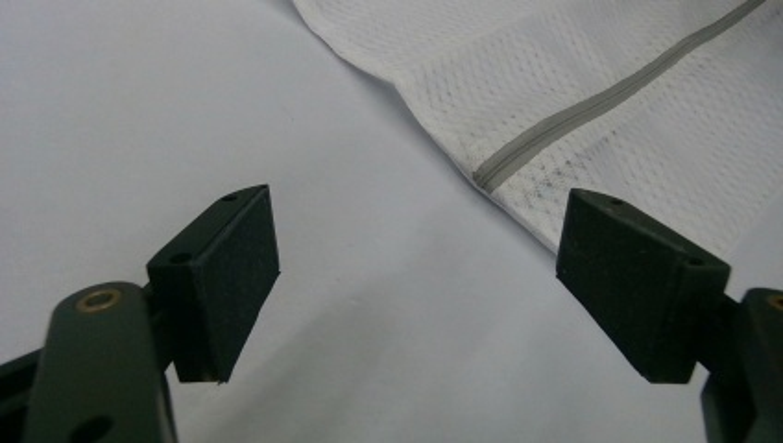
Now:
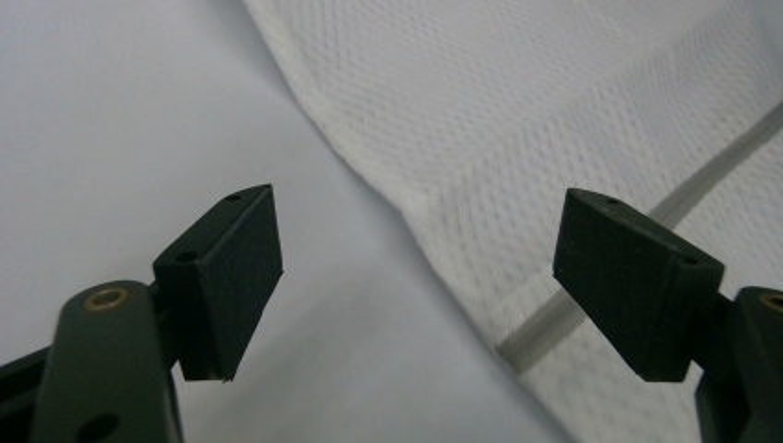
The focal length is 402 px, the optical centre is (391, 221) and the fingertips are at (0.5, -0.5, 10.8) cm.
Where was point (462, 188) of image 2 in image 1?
[441, 72]
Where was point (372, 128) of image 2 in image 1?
[367, 42]
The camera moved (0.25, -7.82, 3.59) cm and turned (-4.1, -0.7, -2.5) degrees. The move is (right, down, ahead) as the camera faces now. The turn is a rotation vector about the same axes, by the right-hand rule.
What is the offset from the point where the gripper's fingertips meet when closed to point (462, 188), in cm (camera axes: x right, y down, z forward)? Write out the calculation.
Same point in image 1: (441, 72)
Lens distortion: small
With the camera's turn undone = (441, 72) rotated by (4.1, 0.7, 2.5) degrees = (455, 41)
Disparity in y = 41 − 188 = -147 px
Pixels from centre = 41 − 221 = -180 px
Depth = (focal length × move down − pixels from centre × move ahead) ÷ disparity = (402 × (-7.82) − (-180) × 3.59) ÷ (-147) = (-3143.64 − (-646.2)) ÷ (-147) = -2497.44 ÷ (-147) = 17.0 cm
Right of the camera = (x − centre x) × depth ÷ focal length = (462 − 391) × 17.0 ÷ 402 = 3.0 cm
Down from the camera = (y − centre y) × depth ÷ focal length = (188 − 221) × 17.0 ÷ 402 = -1.4 cm
From the fingertips = (right, down, depth) − fingertips = (3.0, -1.4, 17.0) − (0.5, -0.5, 10.8) = (2.5, -0.9, 6.2) cm
Between the fingers? no
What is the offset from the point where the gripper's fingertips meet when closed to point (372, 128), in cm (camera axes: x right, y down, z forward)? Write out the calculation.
Same point in image 1: (367, 42)
Lens distortion: small
With the camera's turn undone = (367, 42) rotated by (4.1, 0.7, 2.5) degrees = (380, 6)
Disparity in y = 6 − 128 = -122 px
Pixels from centre = 6 − 221 = -215 px
Depth = (focal length × move down − pixels from centre × move ahead) ÷ disparity = (402 × (-7.82) − (-215) × 3.59) ÷ (-122) = (-3143.64 − (-771.85)) ÷ (-122) = -2371.79 ÷ (-122) = 19.4 cm
Right of the camera = (x − centre x) × depth ÷ focal length = (372 − 391) × 19.4 ÷ 402 = -0.9 cm
Down from the camera = (y − centre y) × depth ÷ focal length = (128 − 221) × 19.4 ÷ 402 = -4.5 cm
From the fingertips = (right, down, depth) − fingertips = (-0.9, -4.5, 19.4) − (0.5, -0.5, 10.8) = (-1.4, -4.0, 8.6) cm
Between the fingers? no
